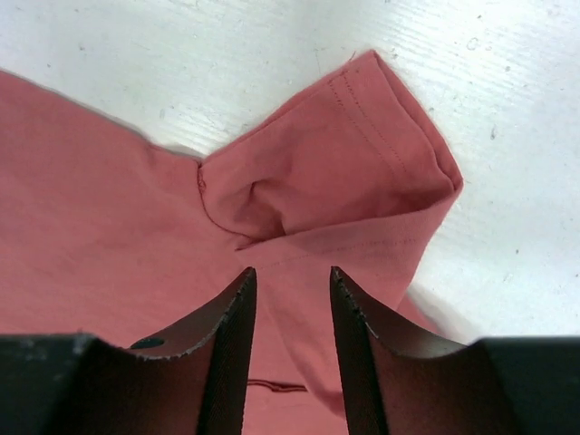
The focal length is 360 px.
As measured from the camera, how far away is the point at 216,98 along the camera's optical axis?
0.161m

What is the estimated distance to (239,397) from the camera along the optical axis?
0.100m

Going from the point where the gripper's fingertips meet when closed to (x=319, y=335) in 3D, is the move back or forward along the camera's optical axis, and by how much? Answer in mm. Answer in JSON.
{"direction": "forward", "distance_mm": 50}

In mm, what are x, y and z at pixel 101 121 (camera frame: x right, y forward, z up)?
(-95, 171, 49)

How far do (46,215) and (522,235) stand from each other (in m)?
0.257

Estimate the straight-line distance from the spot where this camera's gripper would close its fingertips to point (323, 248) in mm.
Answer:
27

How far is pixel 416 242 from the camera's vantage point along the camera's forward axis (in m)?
0.162

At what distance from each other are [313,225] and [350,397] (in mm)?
90

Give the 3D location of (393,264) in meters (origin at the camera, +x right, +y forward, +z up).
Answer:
(0.046, 0.169, -0.019)

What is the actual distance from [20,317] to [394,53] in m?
0.282

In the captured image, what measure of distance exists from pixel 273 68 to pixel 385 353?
12.9cm

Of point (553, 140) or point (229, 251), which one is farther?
point (229, 251)

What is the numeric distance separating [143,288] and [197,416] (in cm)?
17.5

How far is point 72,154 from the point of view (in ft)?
0.596

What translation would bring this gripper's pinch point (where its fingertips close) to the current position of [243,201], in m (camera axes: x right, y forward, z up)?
(-0.024, 0.022, 0.028)

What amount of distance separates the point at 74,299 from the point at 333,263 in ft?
0.572

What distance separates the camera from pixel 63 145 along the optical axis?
180 mm

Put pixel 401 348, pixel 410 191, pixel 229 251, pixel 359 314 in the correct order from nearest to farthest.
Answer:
pixel 401 348 → pixel 359 314 → pixel 410 191 → pixel 229 251

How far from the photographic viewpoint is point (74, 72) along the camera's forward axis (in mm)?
163

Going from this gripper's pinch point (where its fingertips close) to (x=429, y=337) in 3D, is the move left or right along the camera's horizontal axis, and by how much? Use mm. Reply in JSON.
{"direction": "right", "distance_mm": 30}

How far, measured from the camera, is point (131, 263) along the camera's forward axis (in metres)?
0.210

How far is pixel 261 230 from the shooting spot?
0.179m

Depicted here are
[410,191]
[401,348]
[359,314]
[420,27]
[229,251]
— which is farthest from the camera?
[229,251]

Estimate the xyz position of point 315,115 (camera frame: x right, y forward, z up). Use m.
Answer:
(0.008, 0.154, 0.046)

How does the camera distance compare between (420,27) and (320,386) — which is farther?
(320,386)

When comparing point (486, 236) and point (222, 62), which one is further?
point (486, 236)

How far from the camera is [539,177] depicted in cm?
16.0
